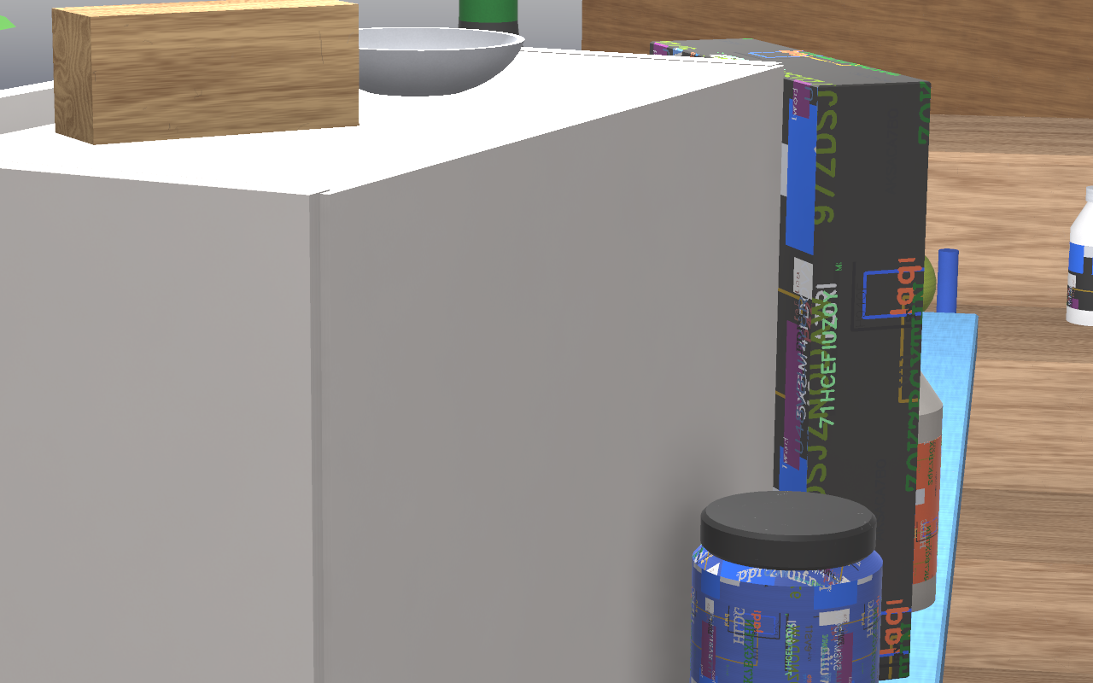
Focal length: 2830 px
Question: What's nearer the camera in this picture, the surface at 937,201 or the bowl located at 431,64?
A. the bowl located at 431,64
B. the surface at 937,201
Answer: A.

Question: the surface at 1002,520 or the surface at 212,627 nearer to camera
A. the surface at 1002,520
B. the surface at 212,627
Answer: B.

Question: What's the camera's distance to the block located at 204,69?
A. 185.6 centimetres
B. 101.4 centimetres
Answer: B.

